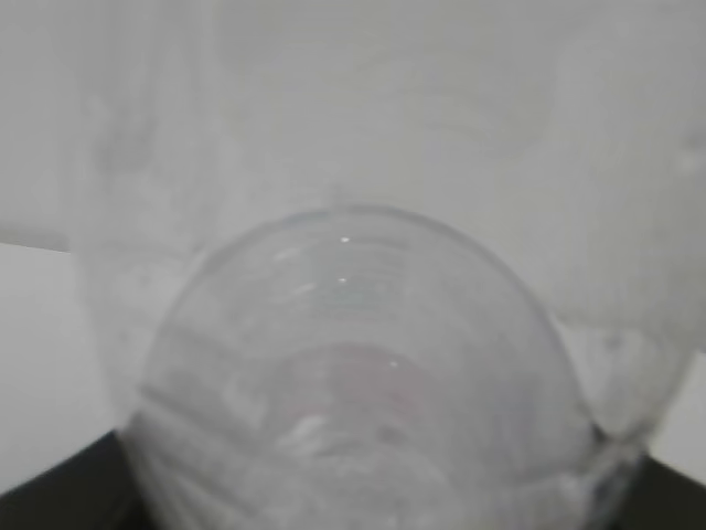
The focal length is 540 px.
* **farther object (the surface at (17, 104) | the surface at (84, 415)):** The surface at (17, 104)
* **the surface at (43, 382) to the surface at (17, 104) straight line:** 17 cm
* **Euclidean the surface at (17, 69)–the surface at (664, 166):** 40 cm
* **distance camera to the surface at (89, 351):** 33 cm
* **the surface at (43, 382) camera depth:** 31 cm
* **the surface at (664, 166) depth (from camera):** 34 cm
